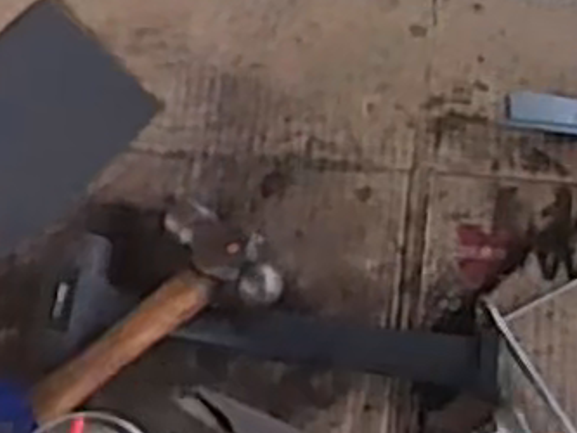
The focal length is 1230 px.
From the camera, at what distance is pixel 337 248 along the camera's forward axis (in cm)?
75.4

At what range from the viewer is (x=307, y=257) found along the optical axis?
2.476ft

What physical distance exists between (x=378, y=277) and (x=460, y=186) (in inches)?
2.99

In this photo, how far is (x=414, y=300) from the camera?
737mm

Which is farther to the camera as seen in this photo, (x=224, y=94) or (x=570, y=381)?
(x=224, y=94)

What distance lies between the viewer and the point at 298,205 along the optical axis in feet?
2.510

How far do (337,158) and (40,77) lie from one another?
0.661 ft

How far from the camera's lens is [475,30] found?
0.785 meters

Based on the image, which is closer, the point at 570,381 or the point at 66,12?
the point at 570,381

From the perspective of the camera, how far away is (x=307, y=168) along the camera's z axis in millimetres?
771

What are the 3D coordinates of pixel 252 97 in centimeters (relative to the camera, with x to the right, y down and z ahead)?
(-2.3, -7.6, 78.8)

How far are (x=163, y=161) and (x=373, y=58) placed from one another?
0.149m

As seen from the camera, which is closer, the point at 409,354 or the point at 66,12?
the point at 409,354

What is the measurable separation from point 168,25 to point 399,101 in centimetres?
15.8

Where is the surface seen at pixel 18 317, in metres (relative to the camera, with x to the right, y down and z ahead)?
(-0.163, 0.061, 0.750)

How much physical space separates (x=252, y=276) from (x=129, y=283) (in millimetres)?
88

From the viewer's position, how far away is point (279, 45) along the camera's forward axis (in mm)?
796

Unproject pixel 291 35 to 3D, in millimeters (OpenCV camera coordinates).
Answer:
(2, -117, 798)

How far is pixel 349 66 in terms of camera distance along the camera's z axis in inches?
31.08

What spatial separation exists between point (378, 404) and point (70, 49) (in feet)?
1.005

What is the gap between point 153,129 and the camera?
30.91 inches
